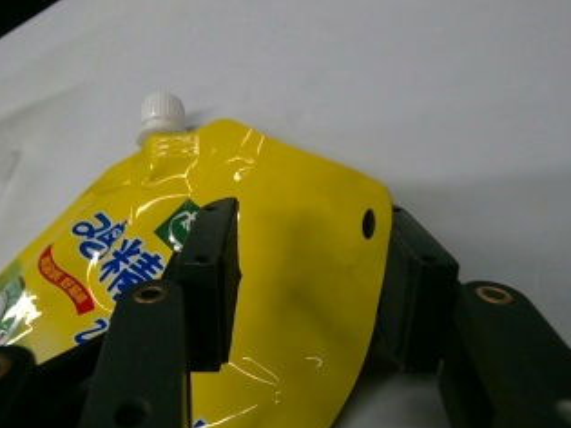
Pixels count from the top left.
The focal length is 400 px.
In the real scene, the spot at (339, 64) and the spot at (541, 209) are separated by 9.5 centimetres, point to point.
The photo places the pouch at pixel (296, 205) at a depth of 11.3 centimetres.
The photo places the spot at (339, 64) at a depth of 16.4 centimetres.
